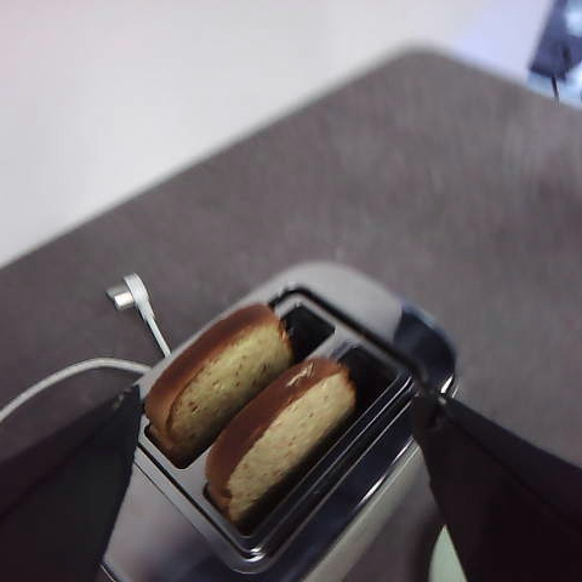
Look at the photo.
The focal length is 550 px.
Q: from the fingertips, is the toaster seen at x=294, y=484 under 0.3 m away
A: yes
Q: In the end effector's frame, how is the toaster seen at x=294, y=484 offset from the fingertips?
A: 0.009 m to the right, then 0.134 m down, then 0.132 m forward
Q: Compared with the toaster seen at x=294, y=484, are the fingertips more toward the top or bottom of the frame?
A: top
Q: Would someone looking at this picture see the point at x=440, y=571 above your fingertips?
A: no
